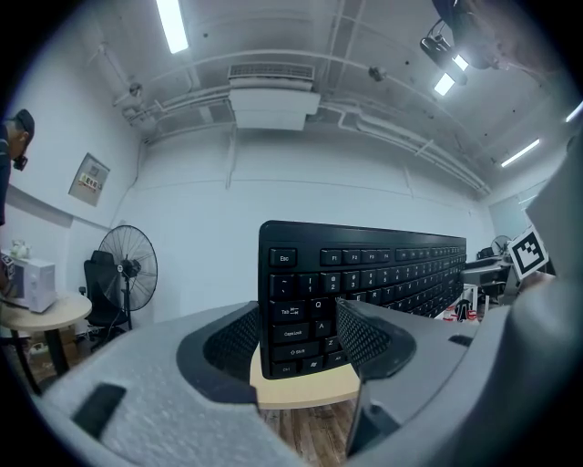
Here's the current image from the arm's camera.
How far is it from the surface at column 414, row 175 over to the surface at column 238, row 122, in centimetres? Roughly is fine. I'd say 283 cm.
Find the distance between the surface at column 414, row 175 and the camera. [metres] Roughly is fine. Depth: 1.82 m.
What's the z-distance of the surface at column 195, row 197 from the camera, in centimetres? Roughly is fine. Close to 134 cm.
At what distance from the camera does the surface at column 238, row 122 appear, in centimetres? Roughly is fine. I'd say 133 cm.
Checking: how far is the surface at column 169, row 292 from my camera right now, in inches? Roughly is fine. Its depth is about 43 in.
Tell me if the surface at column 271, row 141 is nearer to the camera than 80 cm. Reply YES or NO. NO.
